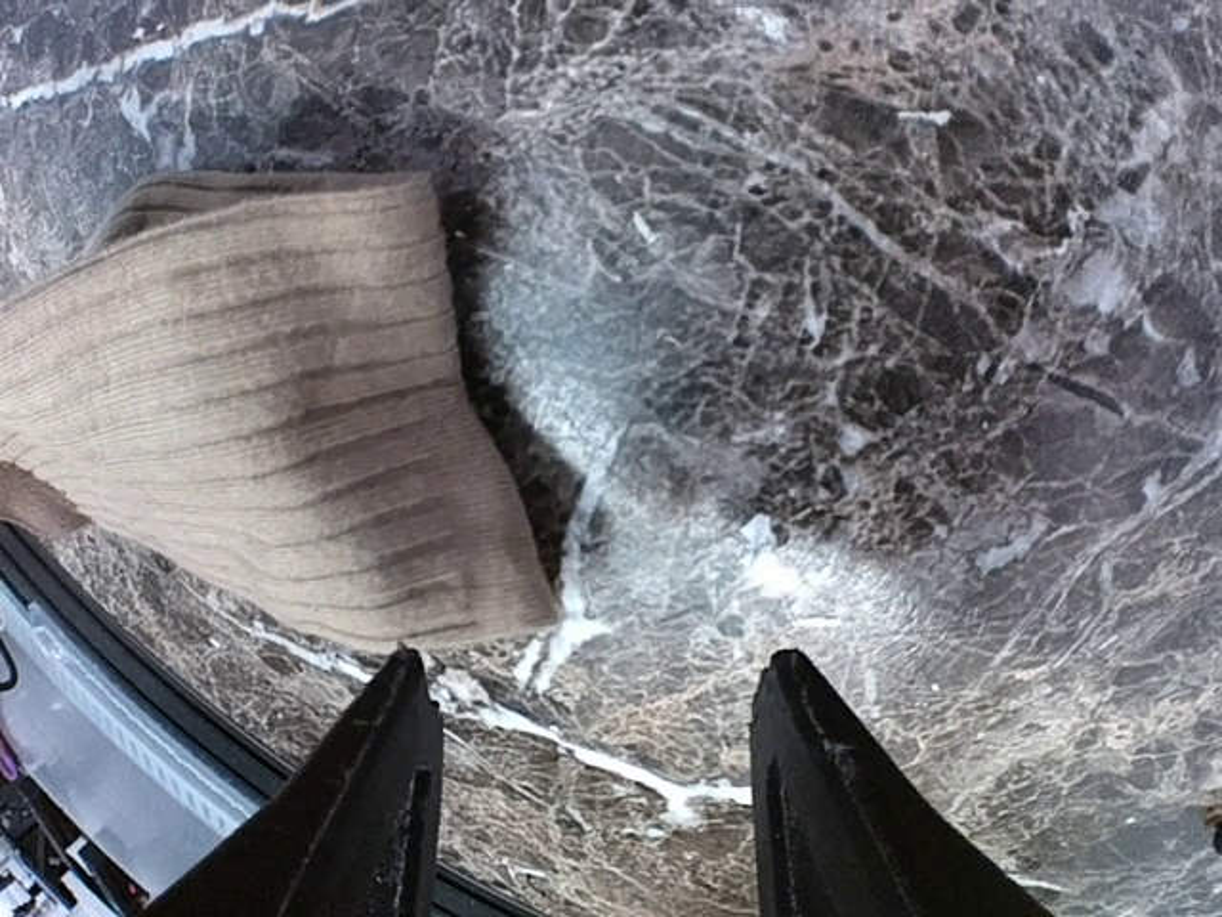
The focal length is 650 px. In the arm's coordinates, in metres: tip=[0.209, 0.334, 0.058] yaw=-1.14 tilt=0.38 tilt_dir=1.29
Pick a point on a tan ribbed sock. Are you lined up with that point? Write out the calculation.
Tan ribbed sock: pixel (231, 390)
Where the gripper would land: (674, 531)
Gap right in the image ≈ -0.061 m
Gap up in the image ≈ 0.035 m
Image right, in the arm's axes = (cos(yaw), sin(yaw)) = (cos(-1.14), sin(-1.14)) = (0.418, -0.909)
Image up, in the arm's axes = (-sin(yaw), cos(yaw)) = (0.909, 0.418)
Move = gap right × image right + gap up × image up = -0.061 × (0.418, -0.909) + 0.035 × (0.909, 0.418) = (0.006, 0.070) m
Target = tip + move = (0.209, 0.334) + (0.006, 0.070) = (0.215, 0.404) m
Distance to move = √(0.006² + 0.070²) = 0.070 m
Lined up (within 0.02 m)? 0.070 ≥ 0.02, so no
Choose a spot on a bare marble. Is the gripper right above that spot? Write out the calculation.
Bare marble: pixel (837, 285)
Where the gripper would land: (674, 531)
Gap right in the image ≈ 0.025 m
Gap up in the image ≈ 0.048 m
Image right, in the arm's axes = (cos(yaw), sin(yaw)) = (cos(-1.14), sin(-1.14)) = (0.418, -0.909)
Image up, in the arm's axes = (-sin(yaw), cos(yaw)) = (0.909, 0.418)
Move = gap right × image right + gap up × image up = 0.025 × (0.418, -0.909) + 0.048 × (0.909, 0.418) = (0.054, -0.003) m
Target = tip + move = (0.209, 0.334) + (0.054, -0.003) = (0.263, 0.331) m
Distance to move = √(0.054² + (-0.003)²) = 0.054 m
Lined up (within 0.02 m)? 0.054 ≥ 0.02, so no
